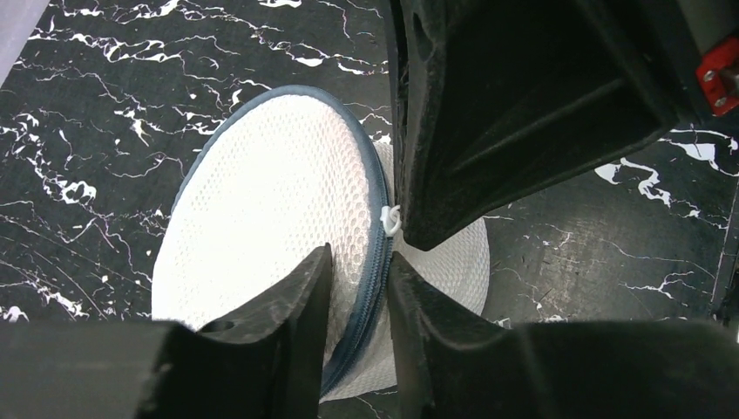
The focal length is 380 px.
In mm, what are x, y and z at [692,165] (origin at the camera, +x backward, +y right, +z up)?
(-259, 229, 33)

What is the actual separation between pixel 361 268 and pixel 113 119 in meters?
0.372

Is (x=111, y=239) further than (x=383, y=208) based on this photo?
Yes

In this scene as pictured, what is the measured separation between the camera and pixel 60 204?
369 millimetres

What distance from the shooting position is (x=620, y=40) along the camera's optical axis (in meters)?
0.071

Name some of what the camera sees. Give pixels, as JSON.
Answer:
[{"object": "mesh", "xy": [271, 219]}]

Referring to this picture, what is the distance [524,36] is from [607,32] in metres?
0.017

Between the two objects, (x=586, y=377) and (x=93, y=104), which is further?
(x=93, y=104)

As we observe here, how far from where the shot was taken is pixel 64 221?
363 mm

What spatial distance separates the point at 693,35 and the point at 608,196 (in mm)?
233

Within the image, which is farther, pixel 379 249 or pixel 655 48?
pixel 379 249

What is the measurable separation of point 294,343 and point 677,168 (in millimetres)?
304

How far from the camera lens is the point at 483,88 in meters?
0.089

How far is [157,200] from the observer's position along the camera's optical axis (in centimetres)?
34.6

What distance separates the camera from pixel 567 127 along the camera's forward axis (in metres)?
0.101

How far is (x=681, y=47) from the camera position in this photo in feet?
0.218

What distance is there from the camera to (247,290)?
0.165 metres

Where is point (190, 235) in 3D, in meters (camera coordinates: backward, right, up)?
(-0.186, -0.085, -0.011)
